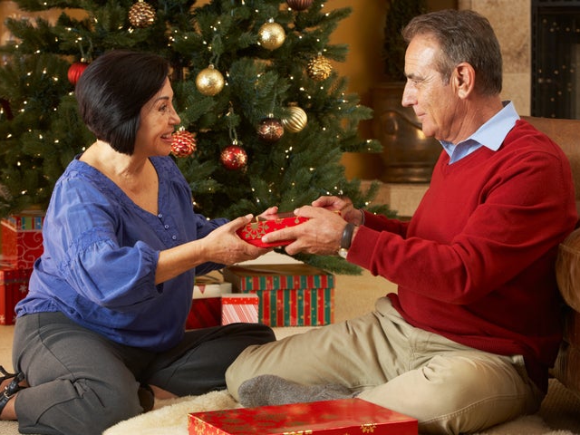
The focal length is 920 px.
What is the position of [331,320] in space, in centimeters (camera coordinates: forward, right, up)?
(324, 14, -36)

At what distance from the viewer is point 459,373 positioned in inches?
67.2

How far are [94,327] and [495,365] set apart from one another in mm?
874

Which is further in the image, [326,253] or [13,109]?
[13,109]

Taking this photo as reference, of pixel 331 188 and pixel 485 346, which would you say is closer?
pixel 485 346

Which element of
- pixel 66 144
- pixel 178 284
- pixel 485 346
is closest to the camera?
pixel 485 346

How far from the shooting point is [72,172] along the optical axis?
6.52ft

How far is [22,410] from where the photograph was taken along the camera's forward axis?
1970 millimetres

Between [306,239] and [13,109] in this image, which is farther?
[13,109]

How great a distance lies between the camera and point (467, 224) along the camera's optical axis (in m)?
1.73

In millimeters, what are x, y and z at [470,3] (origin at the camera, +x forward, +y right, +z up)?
(5272, 1035, 1226)

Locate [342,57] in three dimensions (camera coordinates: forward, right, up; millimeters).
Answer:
(3493, 197, 606)

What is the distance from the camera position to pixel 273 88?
3.15 meters

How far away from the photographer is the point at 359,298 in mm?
3667

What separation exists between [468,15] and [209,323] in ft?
4.82

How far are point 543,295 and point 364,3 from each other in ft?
13.4

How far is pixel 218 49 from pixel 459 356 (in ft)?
5.47

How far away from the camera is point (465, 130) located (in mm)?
1877

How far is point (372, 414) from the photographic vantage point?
1.63m

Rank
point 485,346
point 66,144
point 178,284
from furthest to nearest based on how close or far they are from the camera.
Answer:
point 66,144 → point 178,284 → point 485,346

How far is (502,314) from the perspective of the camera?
1784mm

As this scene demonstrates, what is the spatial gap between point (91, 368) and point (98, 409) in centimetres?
9

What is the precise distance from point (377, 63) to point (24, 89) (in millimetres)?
2989
